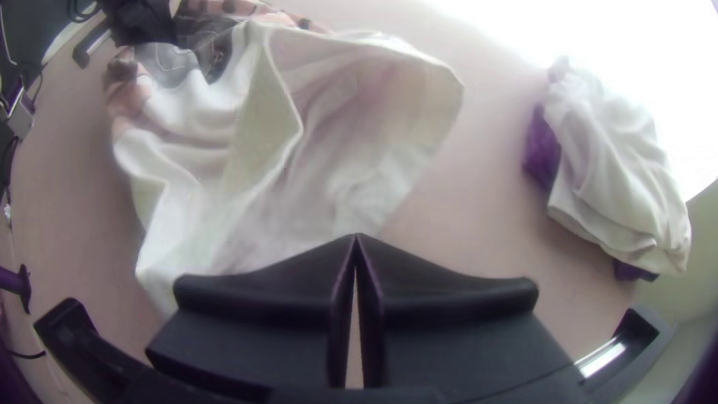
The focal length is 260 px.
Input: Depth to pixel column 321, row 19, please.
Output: Around 255 millimetres.
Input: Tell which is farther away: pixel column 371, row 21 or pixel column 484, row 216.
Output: Pixel column 371, row 21.
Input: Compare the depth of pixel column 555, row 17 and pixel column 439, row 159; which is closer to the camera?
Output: Pixel column 439, row 159.
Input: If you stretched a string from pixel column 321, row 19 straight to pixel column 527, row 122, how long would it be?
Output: Around 268 millimetres.
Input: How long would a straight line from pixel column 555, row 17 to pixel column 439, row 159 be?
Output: Around 430 millimetres.
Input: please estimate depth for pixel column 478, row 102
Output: Around 230 millimetres.
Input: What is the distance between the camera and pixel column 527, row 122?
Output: Around 231 millimetres.
